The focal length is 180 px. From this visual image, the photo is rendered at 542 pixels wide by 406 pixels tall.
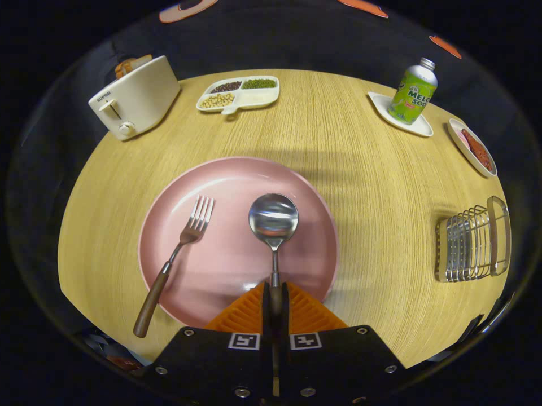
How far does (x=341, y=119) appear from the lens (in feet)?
0.900

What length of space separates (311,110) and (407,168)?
0.657 ft

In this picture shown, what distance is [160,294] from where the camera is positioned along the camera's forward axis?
0.135 meters

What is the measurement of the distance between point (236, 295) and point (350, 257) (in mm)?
127

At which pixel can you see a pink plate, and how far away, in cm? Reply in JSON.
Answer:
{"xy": [227, 186], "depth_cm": 21.2}

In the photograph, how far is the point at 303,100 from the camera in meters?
0.307

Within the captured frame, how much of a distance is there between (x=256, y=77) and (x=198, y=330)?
495 mm

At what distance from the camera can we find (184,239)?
0.183 meters

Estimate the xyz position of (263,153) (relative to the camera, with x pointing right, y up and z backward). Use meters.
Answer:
(-0.011, 0.078, -0.246)

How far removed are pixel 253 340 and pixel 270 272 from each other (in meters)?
0.113

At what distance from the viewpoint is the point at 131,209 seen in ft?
0.723

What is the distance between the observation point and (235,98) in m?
0.291

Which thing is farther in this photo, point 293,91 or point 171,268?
point 293,91

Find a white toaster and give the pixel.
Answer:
[136,99]

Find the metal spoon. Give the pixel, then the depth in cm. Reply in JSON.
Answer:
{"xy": [272, 220], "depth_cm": 15.8}

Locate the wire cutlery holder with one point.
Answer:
(471, 243)

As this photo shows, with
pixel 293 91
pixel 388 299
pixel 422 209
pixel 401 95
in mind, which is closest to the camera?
pixel 388 299

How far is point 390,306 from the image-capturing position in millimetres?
143

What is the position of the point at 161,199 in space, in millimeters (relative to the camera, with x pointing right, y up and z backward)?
(-126, 6, -188)

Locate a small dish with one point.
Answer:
(471, 148)

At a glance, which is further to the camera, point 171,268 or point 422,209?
point 422,209

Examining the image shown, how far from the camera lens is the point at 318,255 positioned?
0.550 ft

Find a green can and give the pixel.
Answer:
(412, 93)
